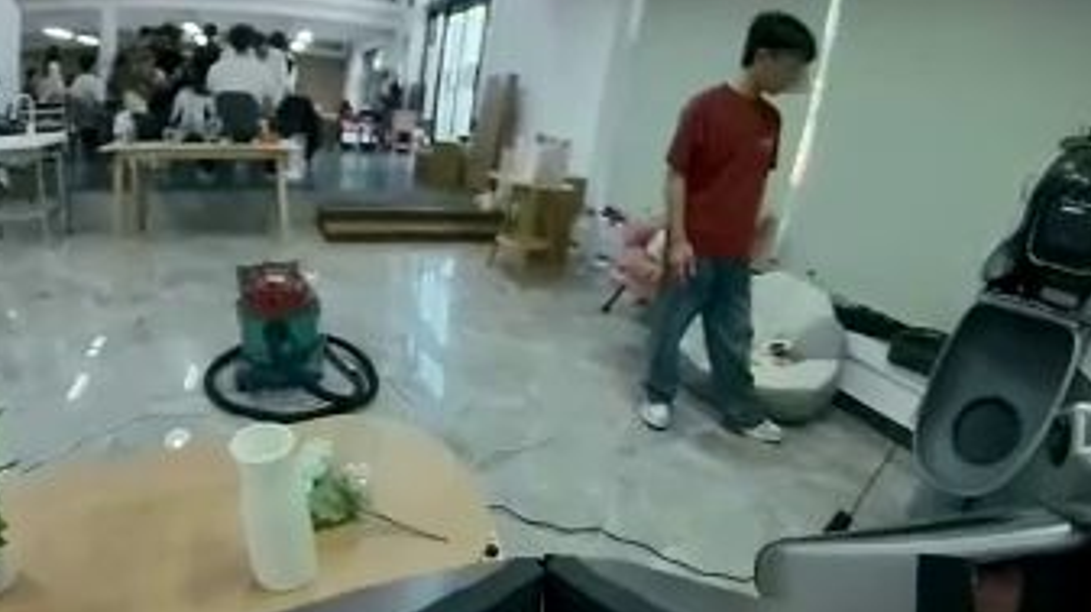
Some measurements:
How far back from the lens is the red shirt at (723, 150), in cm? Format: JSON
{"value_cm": 160.5}
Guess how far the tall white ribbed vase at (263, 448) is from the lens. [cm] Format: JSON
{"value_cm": 56.2}
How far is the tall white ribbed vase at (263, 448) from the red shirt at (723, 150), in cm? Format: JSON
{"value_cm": 161.7}
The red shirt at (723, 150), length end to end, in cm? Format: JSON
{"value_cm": 59.5}
